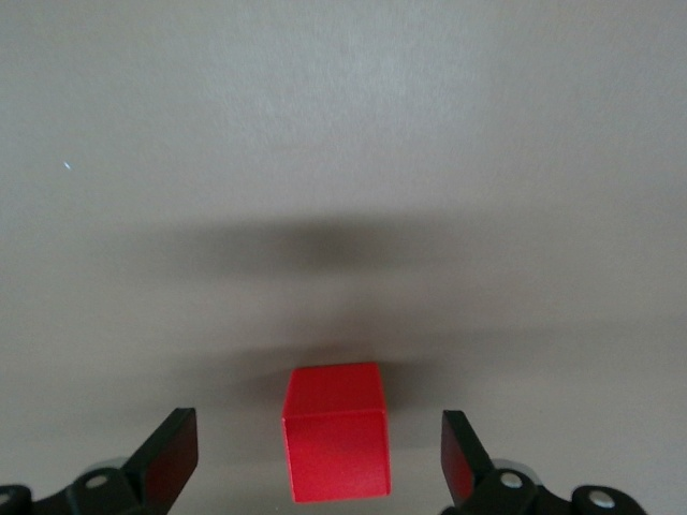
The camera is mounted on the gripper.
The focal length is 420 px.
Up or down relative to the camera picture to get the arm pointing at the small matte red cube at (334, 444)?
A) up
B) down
B)

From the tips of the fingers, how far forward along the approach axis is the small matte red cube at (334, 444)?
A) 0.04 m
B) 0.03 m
B)

